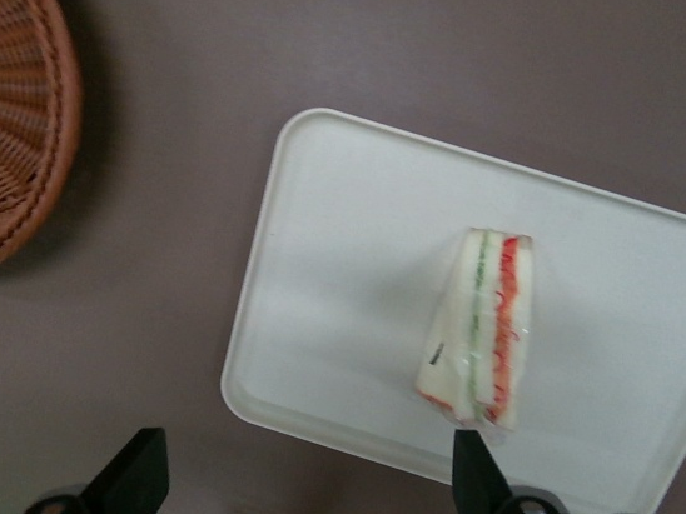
What's the depth to the point at column 576, row 405?
[a] 80.4 cm
[b] 38.5 cm
[c] 8.9 cm
[d] 18.5 cm
b
Need depth of the point at column 212, row 184 from the camera.
[a] 69.1 cm
[b] 38.9 cm
[c] 122.8 cm
b
What's the camera's distance to the point at column 218, row 368?
[a] 91.6 cm
[b] 19.1 cm
[c] 8.7 cm
[d] 41.9 cm
d
What's the camera's distance to the point at column 312, row 382?
[a] 24.2 cm
[b] 40.9 cm
[c] 69.0 cm
b
Distance of the point at column 384, row 214 from the lens?
[a] 74.9 cm
[b] 149.1 cm
[c] 18.9 cm
[d] 37.6 cm
d
